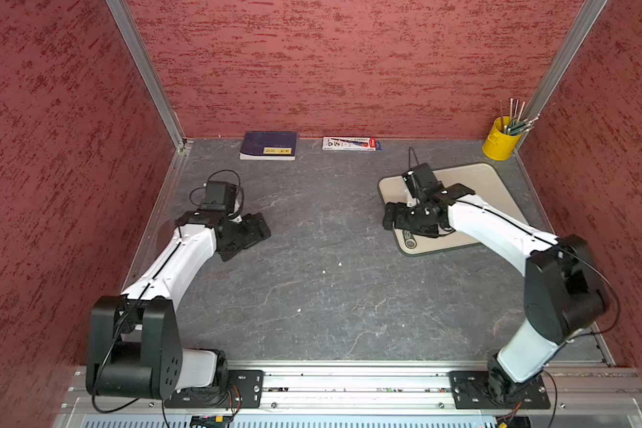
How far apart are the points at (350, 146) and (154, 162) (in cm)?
62.9
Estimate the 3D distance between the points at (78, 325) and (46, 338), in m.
0.093
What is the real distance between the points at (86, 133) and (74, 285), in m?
0.336
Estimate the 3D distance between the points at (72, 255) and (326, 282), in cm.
57.6
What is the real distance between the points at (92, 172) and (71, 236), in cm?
15.2
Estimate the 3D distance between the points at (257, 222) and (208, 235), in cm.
22.8
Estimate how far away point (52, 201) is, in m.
0.702
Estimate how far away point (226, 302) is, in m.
0.875
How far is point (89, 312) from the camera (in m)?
0.814
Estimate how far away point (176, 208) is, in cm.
106.8
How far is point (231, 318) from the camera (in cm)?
85.2
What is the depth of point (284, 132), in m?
1.247
